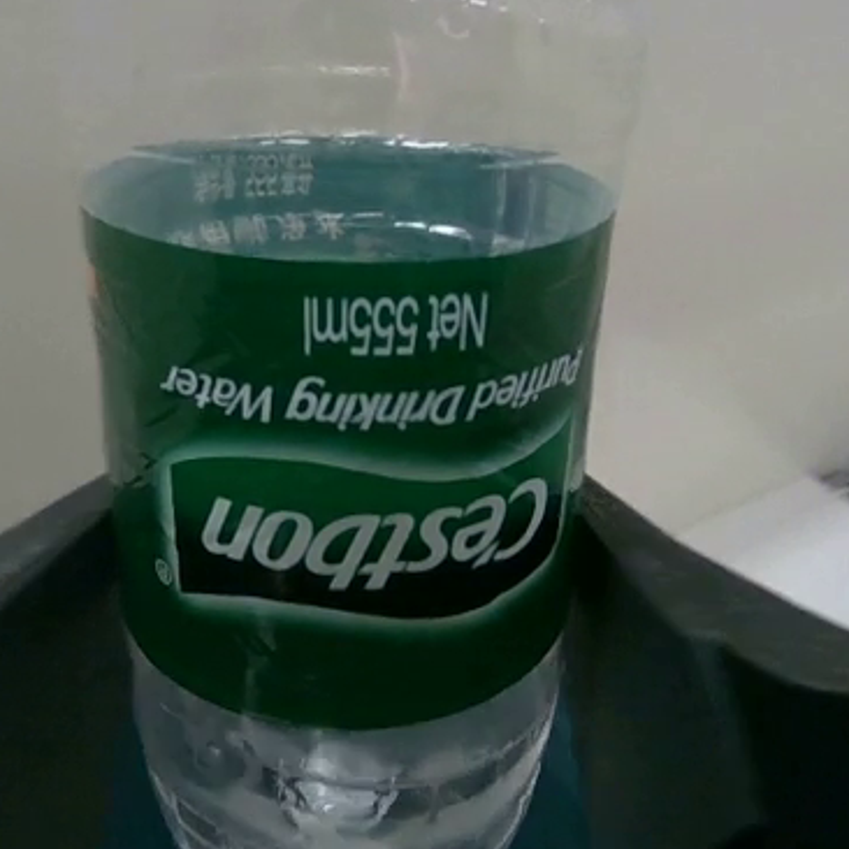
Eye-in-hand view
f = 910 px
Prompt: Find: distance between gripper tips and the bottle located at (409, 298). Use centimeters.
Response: 6.7

